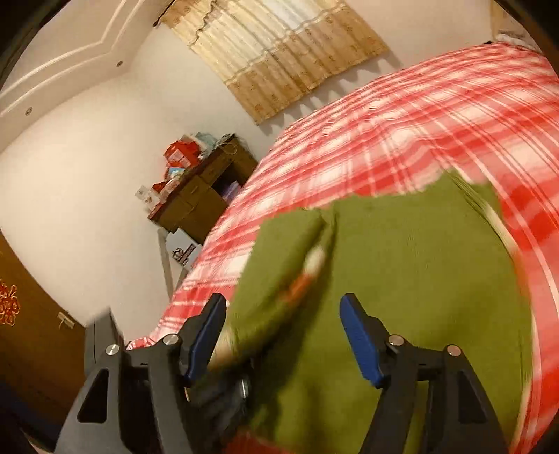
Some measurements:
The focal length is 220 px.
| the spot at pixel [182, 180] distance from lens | 1.5 m. |
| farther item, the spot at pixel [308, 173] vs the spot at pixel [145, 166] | The spot at pixel [145, 166]. |
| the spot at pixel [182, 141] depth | 2.0 m. |
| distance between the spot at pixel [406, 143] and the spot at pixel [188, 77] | 2.5 m. |
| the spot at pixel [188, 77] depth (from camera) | 1.7 m. |
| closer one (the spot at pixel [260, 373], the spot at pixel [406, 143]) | The spot at pixel [260, 373]. |
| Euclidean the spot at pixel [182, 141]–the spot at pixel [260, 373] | 2.4 m. |
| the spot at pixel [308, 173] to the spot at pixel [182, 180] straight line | 1.4 m. |
